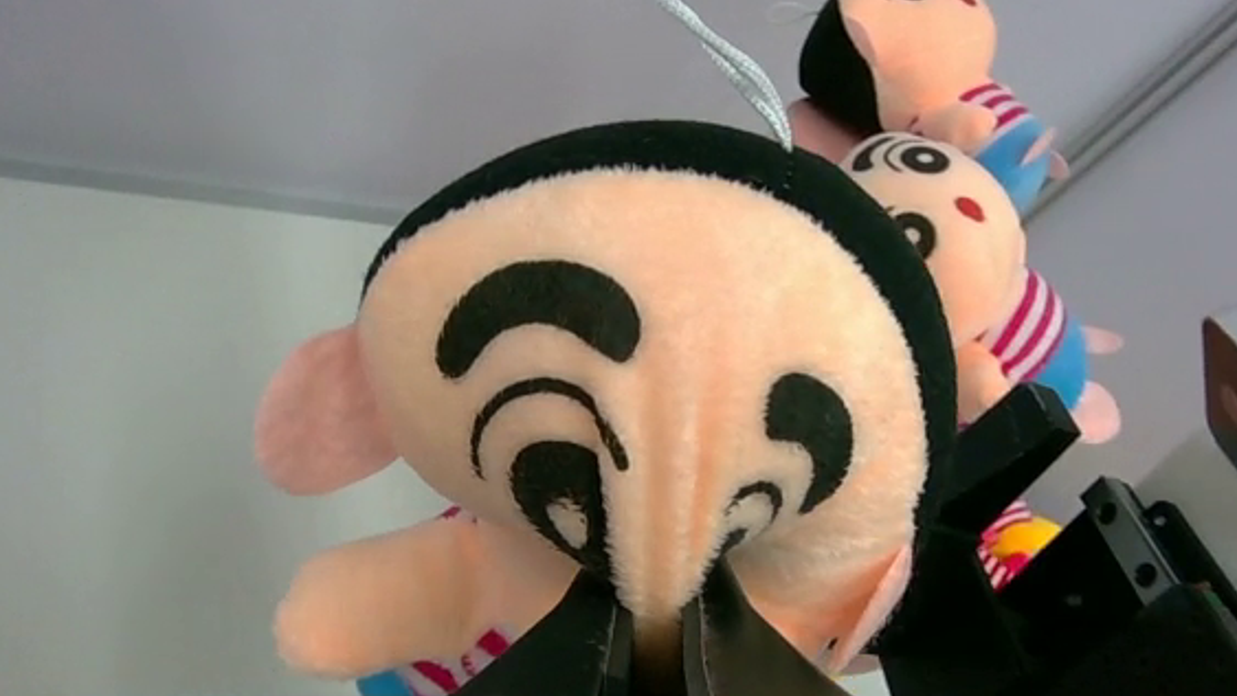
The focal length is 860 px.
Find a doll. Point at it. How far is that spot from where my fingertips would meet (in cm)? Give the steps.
Where the fingertips would meet: pixel (658, 555), depth ≈ 14.9 cm
Doll: pixel (901, 42), depth ≈ 45.9 cm
Forward = object depth − fingertip depth = 45.9 − 14.9 = 31.0 cm
Right of the fingertips ≈ 13.3 cm
Down from the fingertips ≈ -23.6 cm
Straight-line distance = √(forward² + right² + down²) = √(31.0² + 13.3² + (-23.6)²) = 41.2 cm
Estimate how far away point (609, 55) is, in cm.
71.5
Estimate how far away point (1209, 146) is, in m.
0.880
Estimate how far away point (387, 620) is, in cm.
14.6
